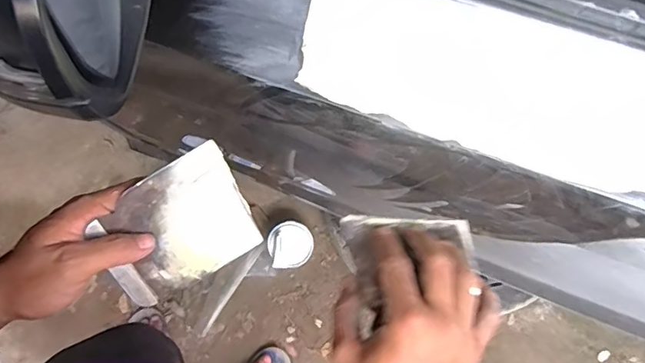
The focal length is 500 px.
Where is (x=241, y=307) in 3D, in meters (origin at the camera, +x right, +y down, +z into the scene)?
(-0.238, 0.362, 1.456)

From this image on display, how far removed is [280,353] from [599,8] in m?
1.245

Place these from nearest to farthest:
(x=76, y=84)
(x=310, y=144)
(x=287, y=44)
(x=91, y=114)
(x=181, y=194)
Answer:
(x=76, y=84) → (x=91, y=114) → (x=181, y=194) → (x=287, y=44) → (x=310, y=144)

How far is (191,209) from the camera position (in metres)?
0.408

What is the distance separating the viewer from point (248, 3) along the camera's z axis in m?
0.464

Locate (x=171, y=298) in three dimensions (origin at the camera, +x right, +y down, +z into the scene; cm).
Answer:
(-44.1, 33.8, 145.9)

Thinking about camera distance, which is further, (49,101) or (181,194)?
(181,194)

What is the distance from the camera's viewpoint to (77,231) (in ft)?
1.194

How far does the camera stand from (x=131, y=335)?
0.941 m

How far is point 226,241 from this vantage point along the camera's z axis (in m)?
0.438

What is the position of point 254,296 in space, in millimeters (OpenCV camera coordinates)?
(-200, 331, 1459)

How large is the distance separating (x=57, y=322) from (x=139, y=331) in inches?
26.97

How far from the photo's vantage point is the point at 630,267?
1.859 ft

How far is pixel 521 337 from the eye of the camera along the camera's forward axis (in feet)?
4.683

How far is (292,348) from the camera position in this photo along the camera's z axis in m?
1.426

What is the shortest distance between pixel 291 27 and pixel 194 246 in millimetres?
216

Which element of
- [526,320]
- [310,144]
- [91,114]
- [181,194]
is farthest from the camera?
[526,320]

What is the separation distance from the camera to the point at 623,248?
53.5 centimetres

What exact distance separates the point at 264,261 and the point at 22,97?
3.880 feet

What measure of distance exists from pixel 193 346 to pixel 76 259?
1.178 meters

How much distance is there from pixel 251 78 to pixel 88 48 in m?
0.160

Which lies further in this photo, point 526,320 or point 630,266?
point 526,320

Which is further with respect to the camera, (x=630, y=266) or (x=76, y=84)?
(x=630, y=266)
